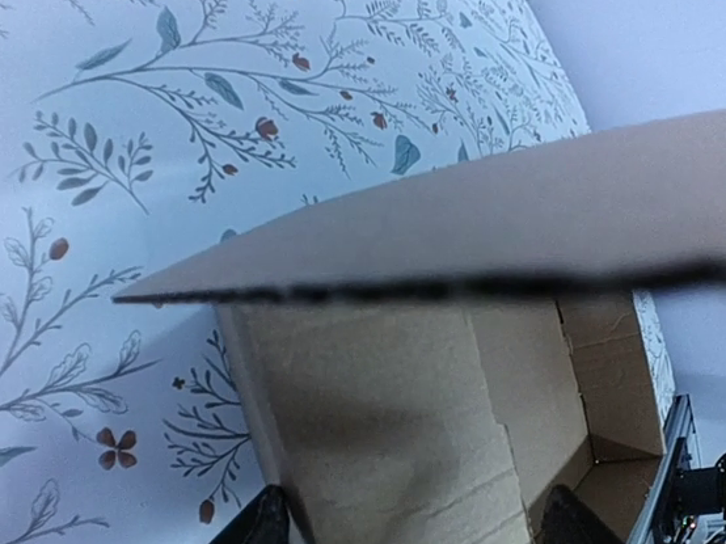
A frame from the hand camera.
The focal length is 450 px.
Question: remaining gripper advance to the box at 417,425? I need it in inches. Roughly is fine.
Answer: about 2 inches

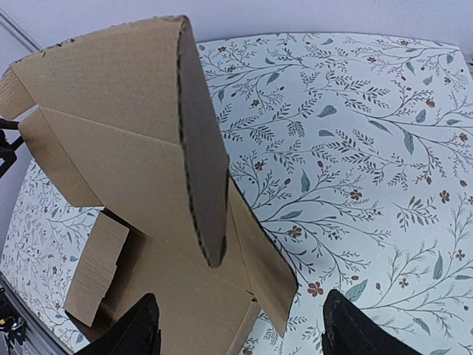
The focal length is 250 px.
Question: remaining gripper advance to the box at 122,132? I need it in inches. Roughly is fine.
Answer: about 3 inches

